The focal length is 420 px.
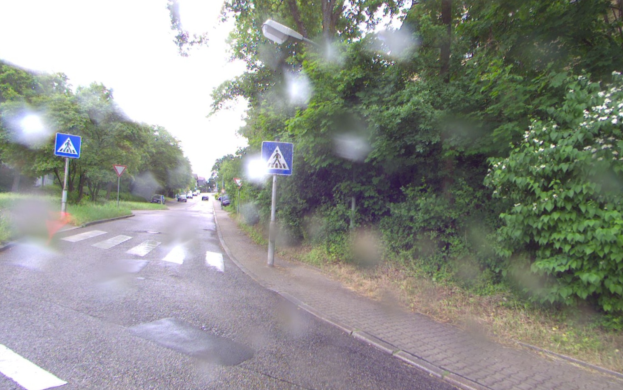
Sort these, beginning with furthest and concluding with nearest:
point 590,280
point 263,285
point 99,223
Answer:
point 99,223, point 263,285, point 590,280

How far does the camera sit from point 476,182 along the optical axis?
9.70 meters

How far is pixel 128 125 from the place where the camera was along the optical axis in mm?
20570

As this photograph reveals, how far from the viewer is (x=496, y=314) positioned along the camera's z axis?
261 inches

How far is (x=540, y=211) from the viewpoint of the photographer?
239 inches

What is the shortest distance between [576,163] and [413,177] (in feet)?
18.3

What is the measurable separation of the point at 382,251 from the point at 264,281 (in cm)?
305

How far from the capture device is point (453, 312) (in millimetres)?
6775

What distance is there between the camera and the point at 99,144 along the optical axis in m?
20.7

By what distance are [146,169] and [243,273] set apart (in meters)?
59.5

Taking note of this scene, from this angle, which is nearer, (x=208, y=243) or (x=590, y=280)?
(x=590, y=280)

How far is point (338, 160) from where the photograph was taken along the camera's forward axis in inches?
404

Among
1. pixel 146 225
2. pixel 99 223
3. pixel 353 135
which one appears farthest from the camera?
pixel 146 225

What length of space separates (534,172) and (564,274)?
156 cm

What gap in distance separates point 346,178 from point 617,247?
7.81m

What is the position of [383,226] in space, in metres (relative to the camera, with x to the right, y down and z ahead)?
(1.88, 0.79, 10.81)

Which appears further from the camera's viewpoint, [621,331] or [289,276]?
[289,276]

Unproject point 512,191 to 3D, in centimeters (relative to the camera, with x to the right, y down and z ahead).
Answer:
(341, -5, 701)

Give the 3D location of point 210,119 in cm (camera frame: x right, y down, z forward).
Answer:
(-737, -530, 3125)

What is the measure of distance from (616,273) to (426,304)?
284 cm

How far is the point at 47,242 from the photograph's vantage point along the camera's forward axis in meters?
11.0

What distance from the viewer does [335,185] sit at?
12.2m

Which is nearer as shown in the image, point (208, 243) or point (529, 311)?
point (529, 311)
